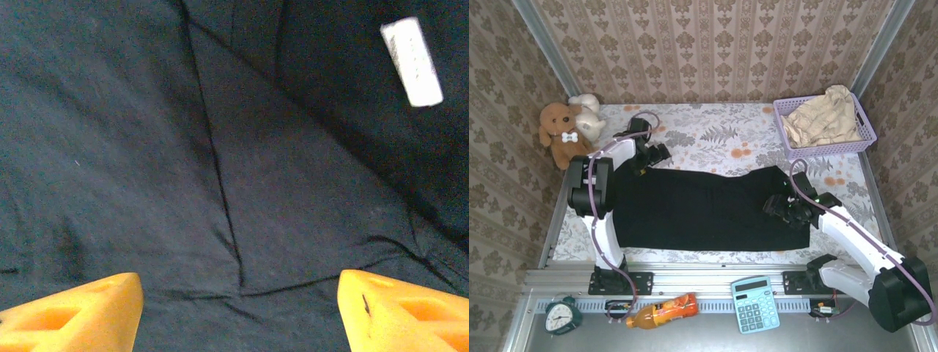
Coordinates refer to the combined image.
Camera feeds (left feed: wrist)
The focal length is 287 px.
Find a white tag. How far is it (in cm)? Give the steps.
Position in the image: (412, 62)
Edges: (397, 21), (427, 105)
Size in pixels = sqrt((427 - 397)^2 + (105 - 21)^2) = 89 px
Actual size: about 3.4 cm
Depth = focal length * actual size / size in pixels = 287 * 3.4 / 89 = 11.0 cm
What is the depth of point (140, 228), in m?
0.19
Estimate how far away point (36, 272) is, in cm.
23.9
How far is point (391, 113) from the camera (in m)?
0.12
